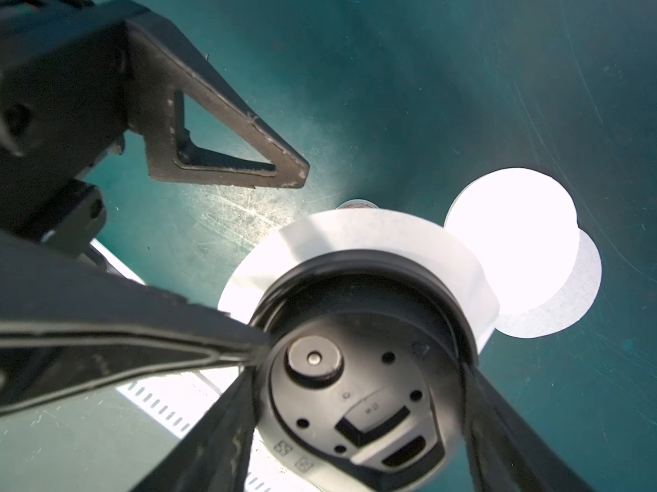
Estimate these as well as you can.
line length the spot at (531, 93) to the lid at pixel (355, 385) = 27.1 cm.
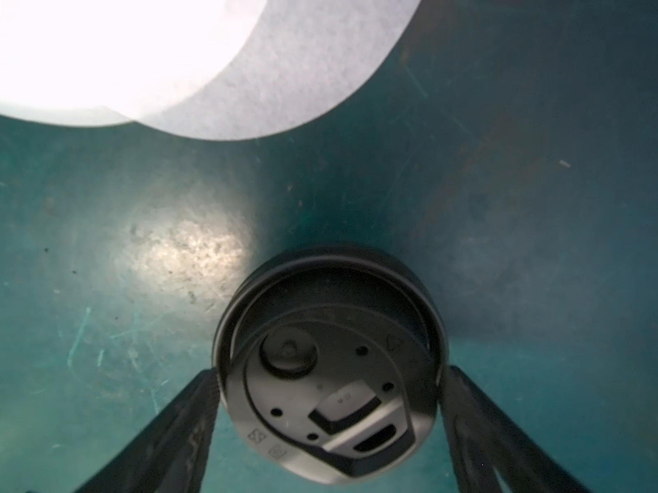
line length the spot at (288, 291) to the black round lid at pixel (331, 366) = 2.7 cm.
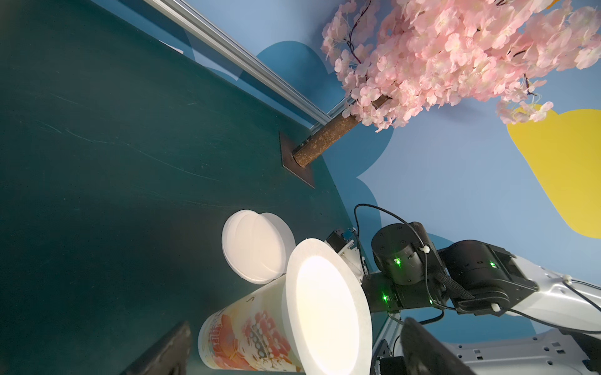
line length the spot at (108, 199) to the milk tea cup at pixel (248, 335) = 20.6 cm.
